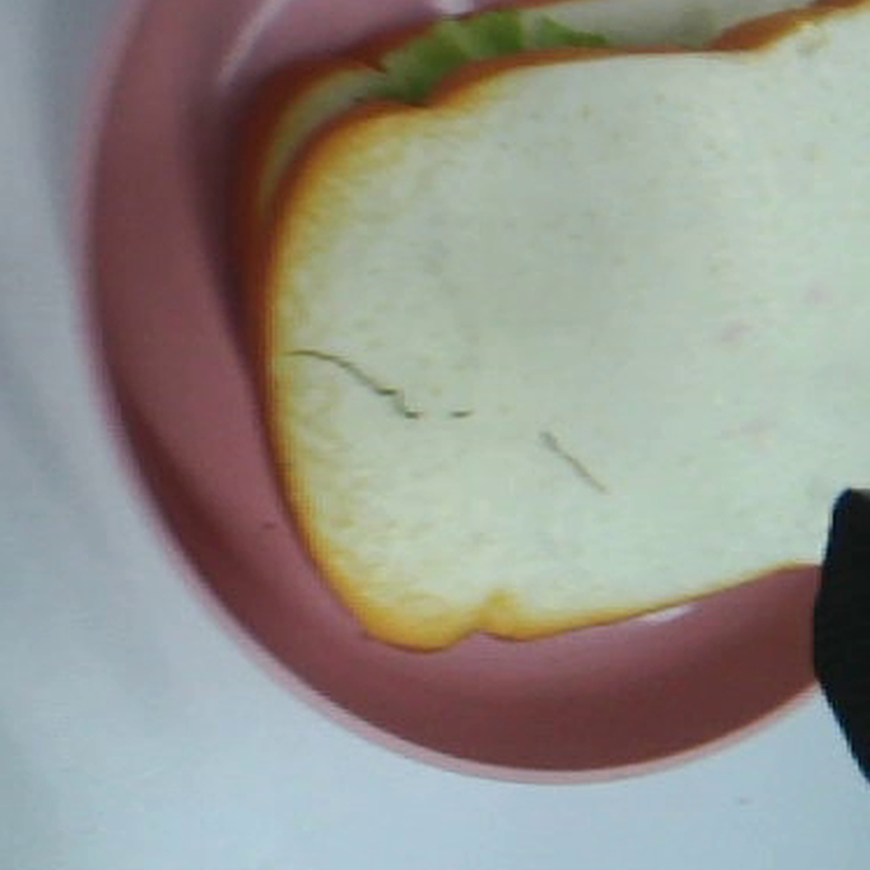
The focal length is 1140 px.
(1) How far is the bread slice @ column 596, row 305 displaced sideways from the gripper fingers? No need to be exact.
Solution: Around 2 in right.
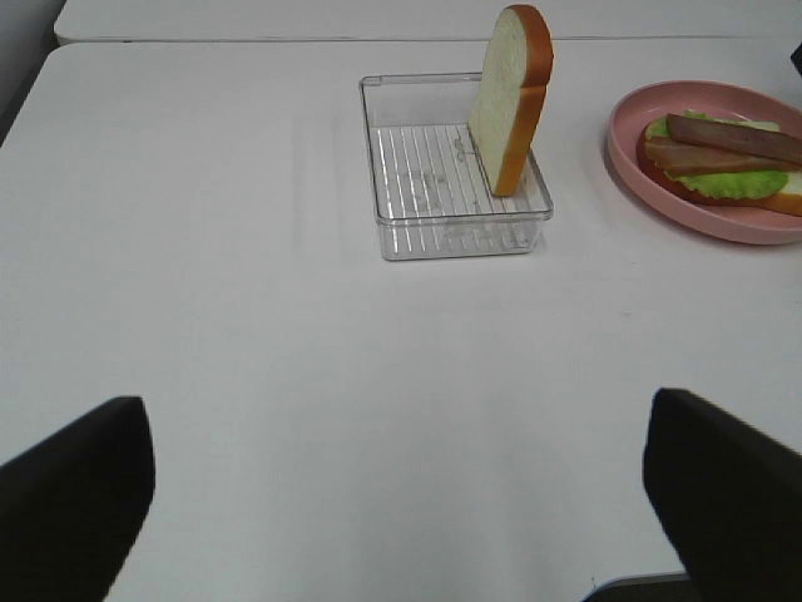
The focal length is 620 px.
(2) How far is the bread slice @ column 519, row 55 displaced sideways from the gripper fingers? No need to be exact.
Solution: Around 4 in right.
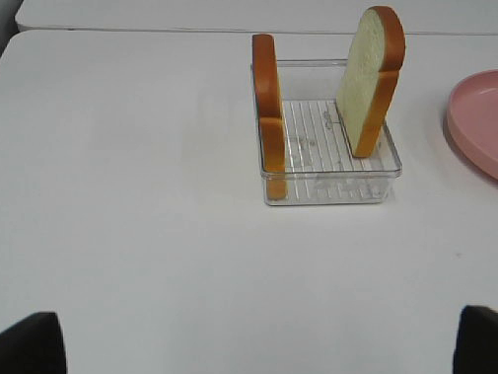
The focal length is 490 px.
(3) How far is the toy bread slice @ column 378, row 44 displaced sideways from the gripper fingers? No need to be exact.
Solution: Around 5 in right.
